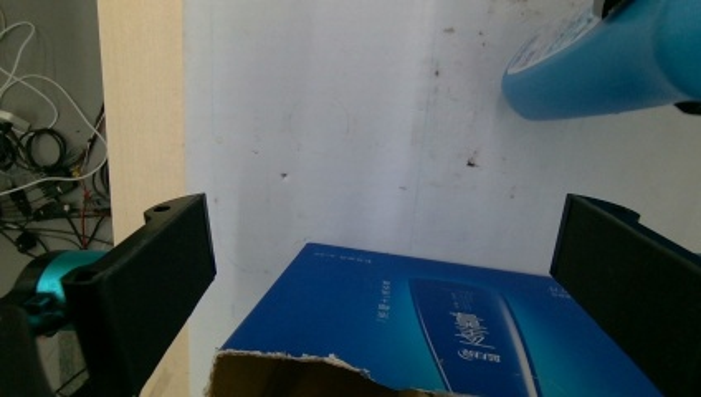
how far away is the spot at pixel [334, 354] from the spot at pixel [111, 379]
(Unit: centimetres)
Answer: Approx. 11.6cm
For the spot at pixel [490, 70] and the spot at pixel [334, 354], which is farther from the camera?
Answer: The spot at pixel [490, 70]
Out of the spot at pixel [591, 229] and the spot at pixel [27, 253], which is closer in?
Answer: The spot at pixel [591, 229]
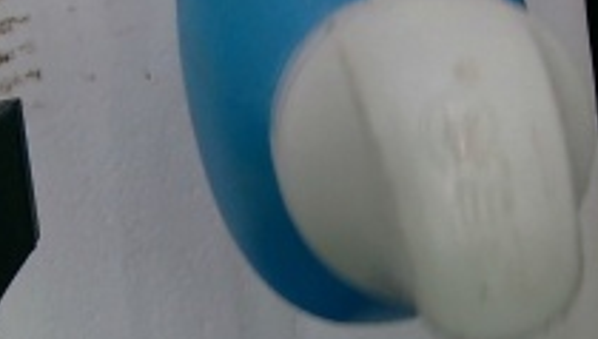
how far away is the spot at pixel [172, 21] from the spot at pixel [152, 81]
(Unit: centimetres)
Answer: Approx. 2.5cm
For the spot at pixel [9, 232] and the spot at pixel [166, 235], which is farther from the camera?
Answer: The spot at pixel [166, 235]
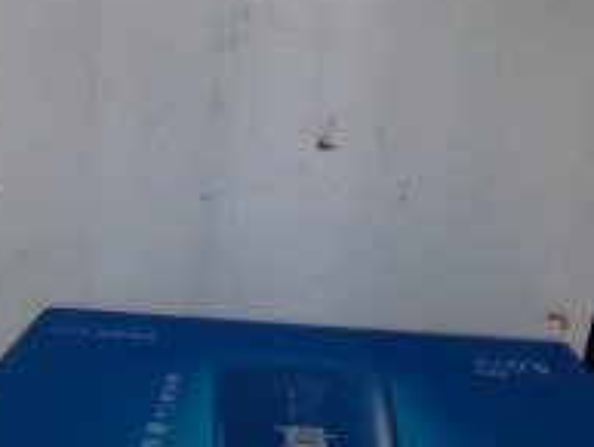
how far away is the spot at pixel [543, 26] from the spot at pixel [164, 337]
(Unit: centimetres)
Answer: Approx. 20.5cm
